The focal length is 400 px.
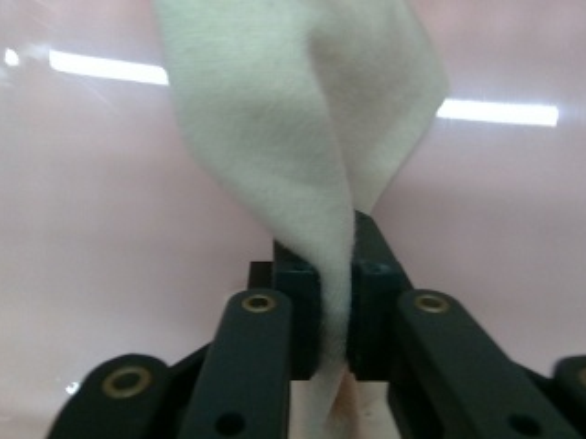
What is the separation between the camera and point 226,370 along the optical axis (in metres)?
0.057

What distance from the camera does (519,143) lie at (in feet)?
0.365

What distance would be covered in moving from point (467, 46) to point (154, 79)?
89mm

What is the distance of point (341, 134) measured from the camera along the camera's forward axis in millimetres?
92

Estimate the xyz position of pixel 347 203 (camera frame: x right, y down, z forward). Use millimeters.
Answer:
(12, -3, 87)

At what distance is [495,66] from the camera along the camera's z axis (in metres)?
0.110

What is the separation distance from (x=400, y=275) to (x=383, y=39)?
5.2cm

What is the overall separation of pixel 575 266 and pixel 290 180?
8.9 cm

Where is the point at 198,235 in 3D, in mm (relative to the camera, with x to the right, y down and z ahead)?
(-28, 5, 119)

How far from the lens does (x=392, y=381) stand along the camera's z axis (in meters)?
0.077

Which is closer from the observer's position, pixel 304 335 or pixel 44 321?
pixel 304 335

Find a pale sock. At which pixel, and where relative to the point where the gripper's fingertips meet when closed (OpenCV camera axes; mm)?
(304,154), offset (-5, -22, -29)

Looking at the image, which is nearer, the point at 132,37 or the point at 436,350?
the point at 436,350

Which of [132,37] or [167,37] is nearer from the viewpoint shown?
[167,37]

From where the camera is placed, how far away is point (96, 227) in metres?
0.120

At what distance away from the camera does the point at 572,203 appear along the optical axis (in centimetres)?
11.2

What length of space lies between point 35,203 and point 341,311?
10.0 cm

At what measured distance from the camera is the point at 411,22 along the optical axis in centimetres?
9.0
